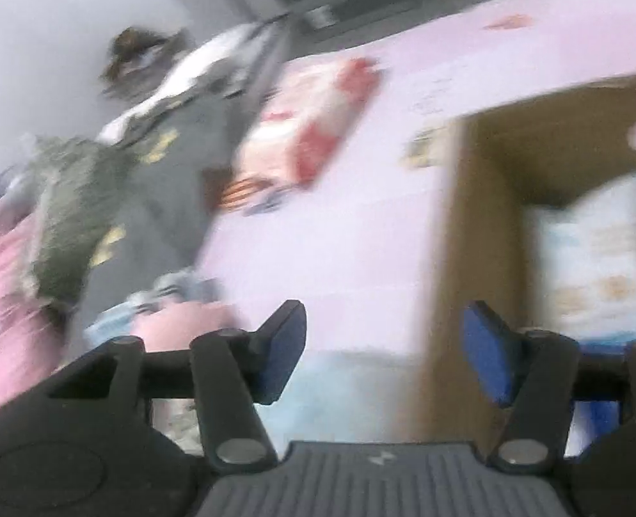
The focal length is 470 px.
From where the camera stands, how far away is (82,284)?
702 millimetres

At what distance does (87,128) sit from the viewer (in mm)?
2646

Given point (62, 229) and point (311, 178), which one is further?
point (62, 229)

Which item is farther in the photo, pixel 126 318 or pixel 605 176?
pixel 126 318

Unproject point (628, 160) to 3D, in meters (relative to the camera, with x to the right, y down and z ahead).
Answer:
(0.199, -0.059, 0.260)

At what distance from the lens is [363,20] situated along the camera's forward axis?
71.13 inches

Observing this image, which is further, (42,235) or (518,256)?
(42,235)

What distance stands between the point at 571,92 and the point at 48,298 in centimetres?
70.8

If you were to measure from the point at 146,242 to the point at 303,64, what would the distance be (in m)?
0.378

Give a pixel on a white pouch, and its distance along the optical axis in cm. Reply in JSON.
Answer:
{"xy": [600, 257], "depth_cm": 25.1}

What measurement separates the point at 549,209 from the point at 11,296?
75.6 centimetres

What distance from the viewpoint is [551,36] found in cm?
43.3

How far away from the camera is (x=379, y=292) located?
40.5 cm

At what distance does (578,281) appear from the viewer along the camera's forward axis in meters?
0.258

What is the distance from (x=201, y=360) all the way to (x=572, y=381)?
69 mm

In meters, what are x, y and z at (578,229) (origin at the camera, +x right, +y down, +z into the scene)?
(0.160, -0.015, 0.266)

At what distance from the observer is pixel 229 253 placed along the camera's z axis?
1.875 ft

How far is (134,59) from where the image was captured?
2.666m
